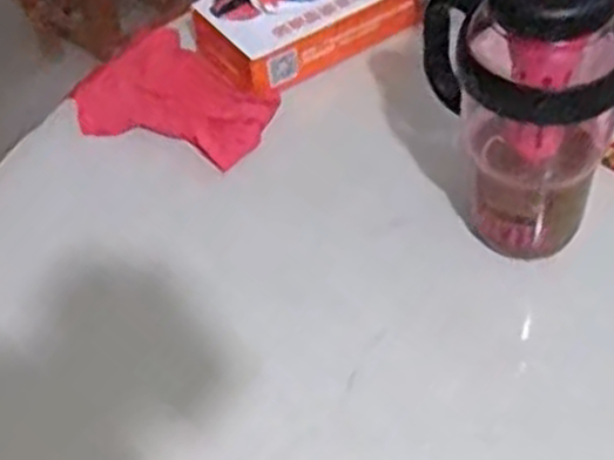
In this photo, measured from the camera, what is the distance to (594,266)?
2.227 ft

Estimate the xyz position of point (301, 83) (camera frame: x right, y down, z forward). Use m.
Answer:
(-0.005, -0.131, 0.833)

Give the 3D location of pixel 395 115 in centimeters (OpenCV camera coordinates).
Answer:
(7.6, -9.9, 80.6)

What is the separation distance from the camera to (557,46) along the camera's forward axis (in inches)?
21.92

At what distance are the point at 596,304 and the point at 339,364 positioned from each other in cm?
18.8

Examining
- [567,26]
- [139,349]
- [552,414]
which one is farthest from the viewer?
[139,349]

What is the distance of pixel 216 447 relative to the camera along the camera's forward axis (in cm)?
63.7

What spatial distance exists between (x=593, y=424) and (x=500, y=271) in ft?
0.430

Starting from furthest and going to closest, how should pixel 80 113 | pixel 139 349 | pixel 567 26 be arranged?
pixel 80 113 > pixel 139 349 > pixel 567 26

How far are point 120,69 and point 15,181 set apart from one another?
0.145 metres

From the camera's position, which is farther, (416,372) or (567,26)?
(416,372)

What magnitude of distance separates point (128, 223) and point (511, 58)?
0.337 m

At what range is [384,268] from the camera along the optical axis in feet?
2.306

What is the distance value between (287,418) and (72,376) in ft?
0.537

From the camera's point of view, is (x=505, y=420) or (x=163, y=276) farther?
(x=163, y=276)

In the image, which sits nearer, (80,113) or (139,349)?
(139,349)

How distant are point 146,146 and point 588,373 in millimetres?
402

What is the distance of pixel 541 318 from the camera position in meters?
0.665

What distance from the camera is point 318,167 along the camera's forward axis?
0.770 metres

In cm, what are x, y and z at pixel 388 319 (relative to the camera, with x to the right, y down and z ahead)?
(5.9, 6.5, 67.7)

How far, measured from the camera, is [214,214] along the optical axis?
29.50 inches

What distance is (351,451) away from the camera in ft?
2.062

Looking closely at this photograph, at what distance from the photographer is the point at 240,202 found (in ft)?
2.481
